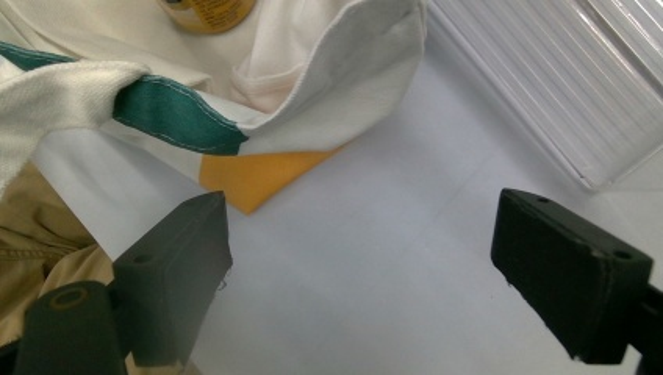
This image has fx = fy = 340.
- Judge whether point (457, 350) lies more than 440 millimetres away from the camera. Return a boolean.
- false
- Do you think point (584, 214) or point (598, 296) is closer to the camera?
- point (598, 296)
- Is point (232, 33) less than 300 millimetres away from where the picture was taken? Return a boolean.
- true
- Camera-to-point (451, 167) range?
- 201 millimetres
